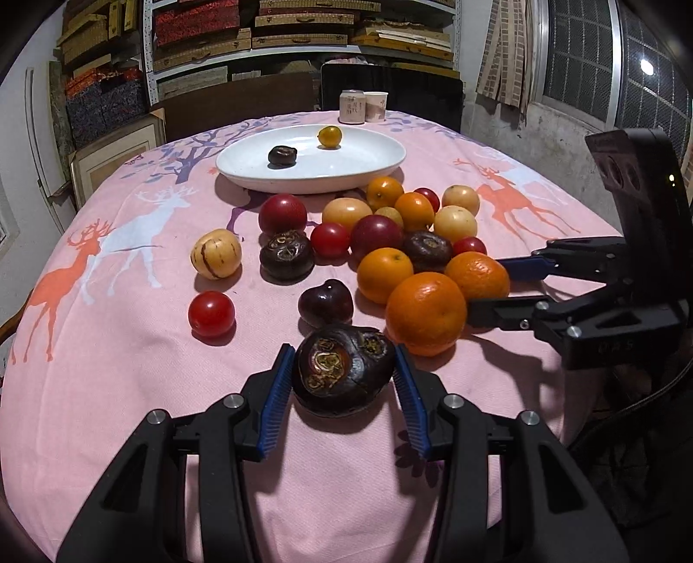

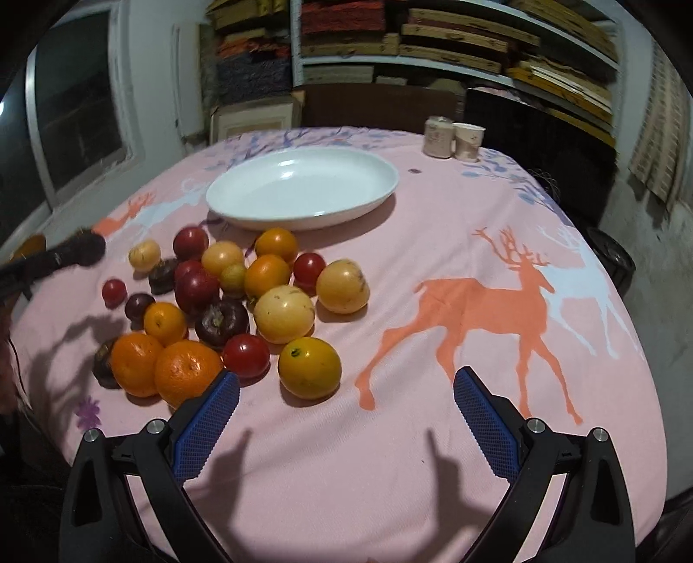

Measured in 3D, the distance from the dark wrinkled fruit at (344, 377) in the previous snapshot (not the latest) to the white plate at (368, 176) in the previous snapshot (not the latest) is 9in.
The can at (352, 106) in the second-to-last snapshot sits 21in from the camera.
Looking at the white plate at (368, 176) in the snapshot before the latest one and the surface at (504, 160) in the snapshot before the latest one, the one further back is the surface at (504, 160) in the snapshot before the latest one.
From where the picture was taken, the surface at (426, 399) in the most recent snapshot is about 6in away.
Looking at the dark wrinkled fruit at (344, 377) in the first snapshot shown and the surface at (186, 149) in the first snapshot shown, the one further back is the surface at (186, 149) in the first snapshot shown.
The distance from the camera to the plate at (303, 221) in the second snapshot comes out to 10in.
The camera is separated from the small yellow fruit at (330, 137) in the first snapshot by 15in.
